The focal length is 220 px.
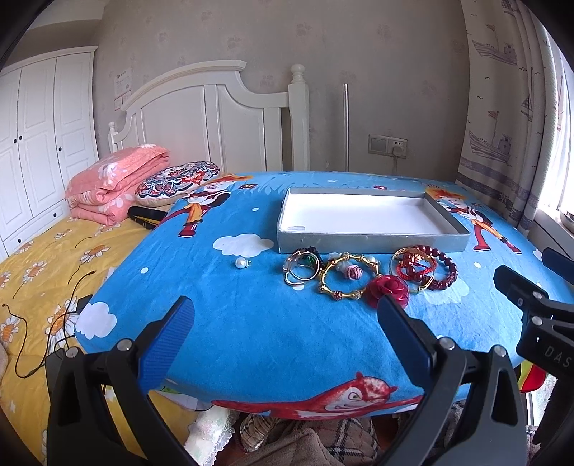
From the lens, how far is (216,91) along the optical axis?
893mm

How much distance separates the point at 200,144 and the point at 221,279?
1054mm

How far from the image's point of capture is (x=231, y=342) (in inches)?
7.10

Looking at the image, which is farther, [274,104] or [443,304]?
[274,104]

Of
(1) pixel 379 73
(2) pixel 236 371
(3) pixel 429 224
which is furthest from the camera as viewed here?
(1) pixel 379 73

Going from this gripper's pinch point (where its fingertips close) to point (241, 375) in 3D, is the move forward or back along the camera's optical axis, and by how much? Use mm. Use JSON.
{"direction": "forward", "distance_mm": 22}

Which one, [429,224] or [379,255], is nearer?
[379,255]

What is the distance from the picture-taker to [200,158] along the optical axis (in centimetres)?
110.4

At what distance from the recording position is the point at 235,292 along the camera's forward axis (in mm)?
236

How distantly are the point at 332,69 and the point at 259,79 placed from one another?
0.34 m

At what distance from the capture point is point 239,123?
948 millimetres

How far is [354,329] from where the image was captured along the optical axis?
18.6 centimetres

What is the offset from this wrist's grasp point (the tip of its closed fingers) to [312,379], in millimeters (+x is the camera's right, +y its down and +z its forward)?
(21, 78, 17)

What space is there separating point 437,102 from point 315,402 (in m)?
1.09

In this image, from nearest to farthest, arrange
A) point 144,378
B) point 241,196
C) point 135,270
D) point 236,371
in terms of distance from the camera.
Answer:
point 144,378 < point 236,371 < point 135,270 < point 241,196

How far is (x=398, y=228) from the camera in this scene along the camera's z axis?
13.21 inches

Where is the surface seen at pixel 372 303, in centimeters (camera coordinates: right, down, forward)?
(8.8, 6.8, 20.6)

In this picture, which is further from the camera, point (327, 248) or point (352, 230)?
point (352, 230)

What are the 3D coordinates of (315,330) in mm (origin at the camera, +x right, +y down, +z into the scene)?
(27, 87, 190)

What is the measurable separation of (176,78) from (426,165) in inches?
53.74

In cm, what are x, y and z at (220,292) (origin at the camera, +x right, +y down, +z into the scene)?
(-7.4, 6.4, 23.6)

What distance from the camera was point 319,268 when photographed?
24.9 centimetres

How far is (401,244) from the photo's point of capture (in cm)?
27.3

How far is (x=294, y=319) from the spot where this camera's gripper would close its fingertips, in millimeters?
85

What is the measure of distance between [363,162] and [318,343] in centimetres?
91.4

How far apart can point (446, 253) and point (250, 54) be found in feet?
3.70

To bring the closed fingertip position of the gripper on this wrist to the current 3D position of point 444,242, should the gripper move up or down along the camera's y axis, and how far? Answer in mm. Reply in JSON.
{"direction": "up", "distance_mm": 26}
